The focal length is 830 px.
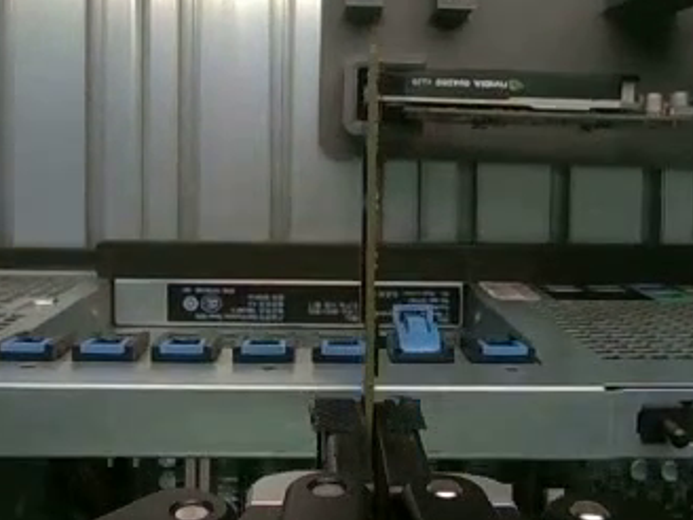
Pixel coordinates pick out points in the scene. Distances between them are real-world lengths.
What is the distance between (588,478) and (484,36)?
0.185 meters

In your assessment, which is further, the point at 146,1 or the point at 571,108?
the point at 146,1

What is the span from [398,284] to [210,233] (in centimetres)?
8.2

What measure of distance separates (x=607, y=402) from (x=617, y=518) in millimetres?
93

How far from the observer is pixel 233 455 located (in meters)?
0.193

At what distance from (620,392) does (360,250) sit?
161 millimetres

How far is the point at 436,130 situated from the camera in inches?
13.63

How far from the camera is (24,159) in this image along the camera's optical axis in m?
0.347

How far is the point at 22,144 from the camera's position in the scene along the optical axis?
34.7 centimetres

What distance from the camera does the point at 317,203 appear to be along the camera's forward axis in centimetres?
35.3

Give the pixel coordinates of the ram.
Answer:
(372, 206)

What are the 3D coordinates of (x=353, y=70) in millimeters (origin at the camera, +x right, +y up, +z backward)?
(3, 71, -307)

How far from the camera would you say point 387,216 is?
356 millimetres

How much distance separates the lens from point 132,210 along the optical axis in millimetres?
351

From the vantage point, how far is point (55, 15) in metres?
0.340

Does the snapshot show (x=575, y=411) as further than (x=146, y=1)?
No

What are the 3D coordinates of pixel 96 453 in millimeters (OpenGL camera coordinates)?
(-57, -44, -192)

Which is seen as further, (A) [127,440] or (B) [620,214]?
(B) [620,214]
